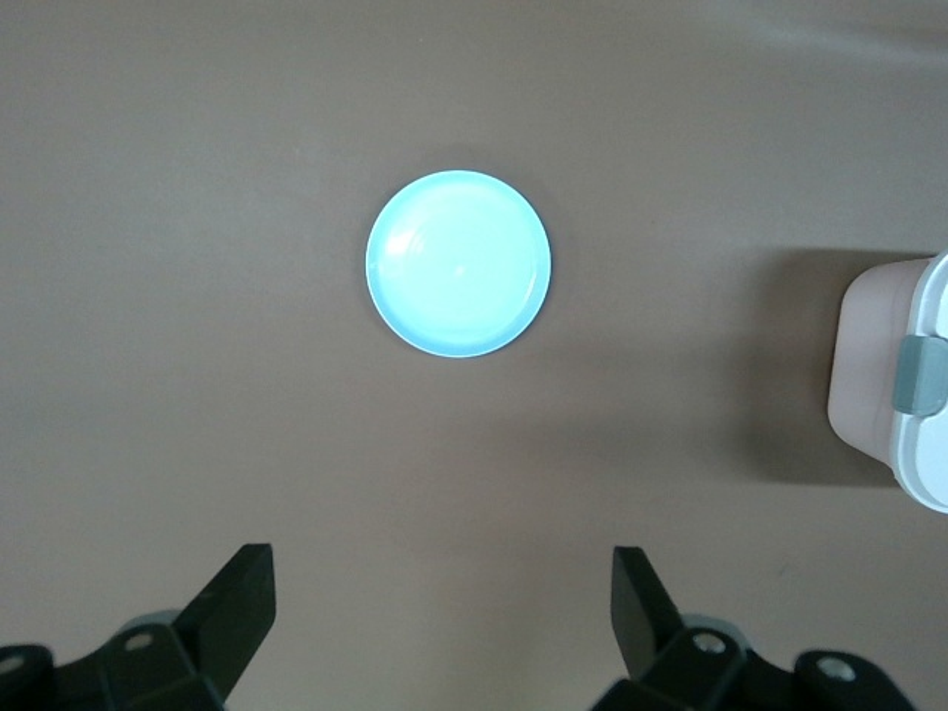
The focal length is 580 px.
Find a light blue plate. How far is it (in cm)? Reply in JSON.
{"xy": [459, 248], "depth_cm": 58.5}
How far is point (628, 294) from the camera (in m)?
0.603
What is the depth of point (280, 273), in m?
0.591
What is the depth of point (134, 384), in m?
0.603
